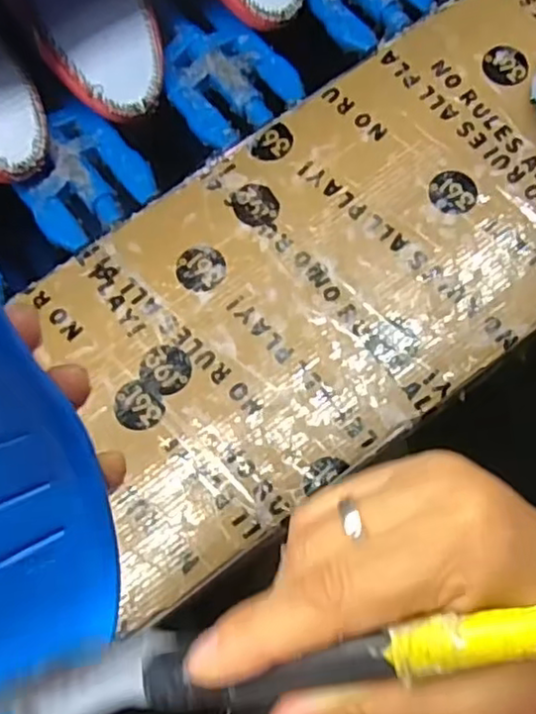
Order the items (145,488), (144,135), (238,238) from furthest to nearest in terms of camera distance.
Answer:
(144,135) → (238,238) → (145,488)

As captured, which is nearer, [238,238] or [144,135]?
[238,238]

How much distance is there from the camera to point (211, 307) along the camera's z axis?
460mm

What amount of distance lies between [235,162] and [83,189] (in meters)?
0.127

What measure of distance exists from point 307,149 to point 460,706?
414 mm

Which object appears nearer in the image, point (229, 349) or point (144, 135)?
point (229, 349)

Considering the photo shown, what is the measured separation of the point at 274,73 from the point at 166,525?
37.2 centimetres

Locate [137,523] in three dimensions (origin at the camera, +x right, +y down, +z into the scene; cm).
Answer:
(-8.2, 10.6, 41.8)

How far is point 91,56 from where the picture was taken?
545 mm

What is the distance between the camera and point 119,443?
0.436 m

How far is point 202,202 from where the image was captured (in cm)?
48.6

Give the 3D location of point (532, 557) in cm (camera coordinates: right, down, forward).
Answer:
(6.2, 4.7, 14.6)

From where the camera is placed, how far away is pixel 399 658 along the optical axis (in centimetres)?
14.6

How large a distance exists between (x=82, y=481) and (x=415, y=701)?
0.427 feet

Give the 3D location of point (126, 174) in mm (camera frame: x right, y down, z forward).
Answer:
(-109, -140, 549)

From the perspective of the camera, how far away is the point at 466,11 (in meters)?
0.515

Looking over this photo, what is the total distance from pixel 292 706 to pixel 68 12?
1.751ft

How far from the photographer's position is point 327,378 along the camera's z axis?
43.4 cm

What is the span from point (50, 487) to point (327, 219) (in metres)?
0.309

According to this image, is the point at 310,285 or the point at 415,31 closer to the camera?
the point at 310,285

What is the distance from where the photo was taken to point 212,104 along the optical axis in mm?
564

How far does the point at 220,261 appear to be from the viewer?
469mm

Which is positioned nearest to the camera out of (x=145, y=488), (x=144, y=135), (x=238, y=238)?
(x=145, y=488)
